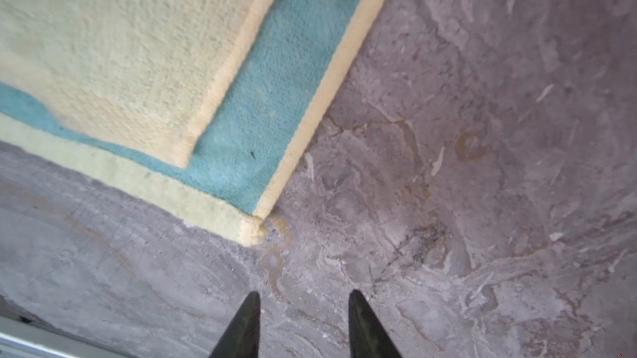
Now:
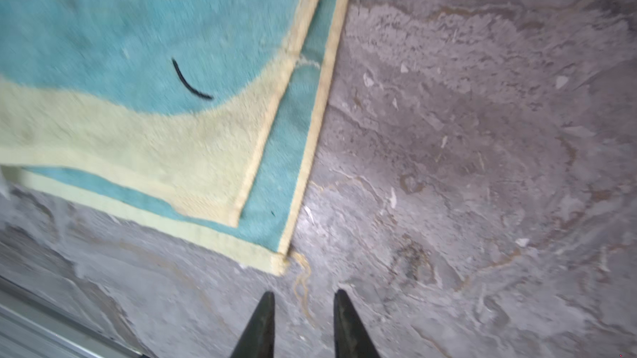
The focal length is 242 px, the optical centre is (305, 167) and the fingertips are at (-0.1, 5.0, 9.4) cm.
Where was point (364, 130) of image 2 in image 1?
[439, 46]
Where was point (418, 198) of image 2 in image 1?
[470, 168]
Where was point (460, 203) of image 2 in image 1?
[517, 182]
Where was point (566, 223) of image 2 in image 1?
[610, 222]
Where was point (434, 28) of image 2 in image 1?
out of view
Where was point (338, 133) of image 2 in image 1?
[396, 39]
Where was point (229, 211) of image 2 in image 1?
[173, 140]
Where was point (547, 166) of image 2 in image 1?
out of view
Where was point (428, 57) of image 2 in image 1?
out of view
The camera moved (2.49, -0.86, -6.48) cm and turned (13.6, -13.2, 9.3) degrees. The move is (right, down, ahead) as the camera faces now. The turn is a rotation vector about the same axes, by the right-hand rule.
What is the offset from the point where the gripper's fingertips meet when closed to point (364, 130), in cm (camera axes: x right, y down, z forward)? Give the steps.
Match in image 1: (439, 46)
Lens distortion: small
Without the rotation = (439, 46) rotated by (-13.6, 13.2, -9.3) degrees = (485, 74)
Disparity in x = 485 − 364 = 121 px
Pixels from centre = 485 − 305 = 180 px
Depth = (focal length × move right − pixels from centre × move ahead) ÷ disparity = (242 × 2.49 − 180 × (-6.48)) ÷ 121 = (602.58 − (-1166.4)) ÷ 121 = 1768.98 ÷ 121 = 14.6 cm
Right of the camera = (x − centre x) × depth ÷ focal length = (364 − 305) × 14.6 ÷ 242 = 3.6 cm
Down from the camera = (y − centre y) × depth ÷ focal length = (130 − 167) × 14.6 ÷ 242 = -2.2 cm
Offset = (right, down, depth) − fingertips = (3.6, -2.2, 14.6) − (-0.1, 5.0, 9.4) = (3.7, -7.2, 5.2) cm
If I closed now, would that point be between the fingertips? no
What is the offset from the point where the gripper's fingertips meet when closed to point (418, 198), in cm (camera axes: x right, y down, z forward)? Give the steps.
Match in image 1: (470, 168)
Lens distortion: small
Without the rotation = (470, 168) rotated by (-13.6, 13.2, -9.3) degrees = (576, 194)
Disparity in x = 576 − 418 = 158 px
Pixels from centre = 576 − 305 = 271 px
Depth = (focal length × move right − pixels from centre × move ahead) ÷ disparity = (242 × 2.49 − 271 × (-6.48)) ÷ 158 = (602.58 − (-1756.08)) ÷ 158 = 2358.66 ÷ 158 = 14.9 cm
Right of the camera = (x − centre x) × depth ÷ focal length = (418 − 305) × 14.9 ÷ 242 = 7.0 cm
Down from the camera = (y − centre y) × depth ÷ focal length = (198 − 167) × 14.9 ÷ 242 = 1.9 cm
Offset = (right, down, depth) − fingertips = (7.0, 1.9, 14.9) − (-0.1, 5.0, 9.4) = (7.1, -3.1, 5.5) cm
If I closed now, would that point be between the fingertips? no
